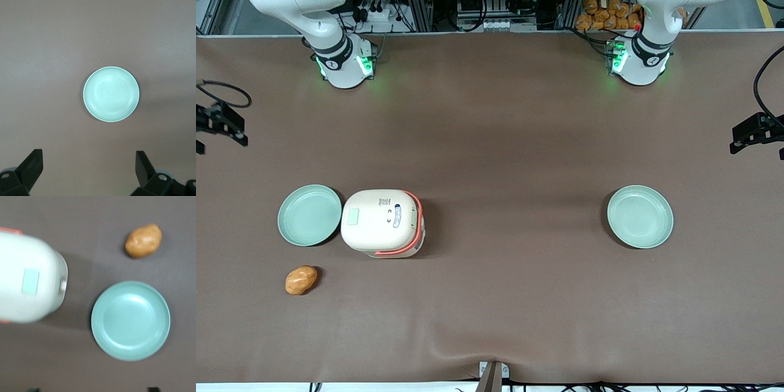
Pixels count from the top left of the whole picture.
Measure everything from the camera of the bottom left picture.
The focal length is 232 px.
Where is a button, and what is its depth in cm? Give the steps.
Pixel: (29, 280)
Edges: (28, 294), (32, 269)
Size in the image = sqrt((32 - 28)^2 + (294 - 269)^2) = 25 px
Physical size: about 4.6 cm
Distance = focal length * physical size / size in the image = 232 * 4.6 / 25 = 42.7 cm
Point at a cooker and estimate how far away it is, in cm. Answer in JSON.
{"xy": [6, 277], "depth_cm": 40.8}
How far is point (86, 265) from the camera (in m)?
0.589
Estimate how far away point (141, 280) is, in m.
0.592
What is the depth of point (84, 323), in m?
0.605
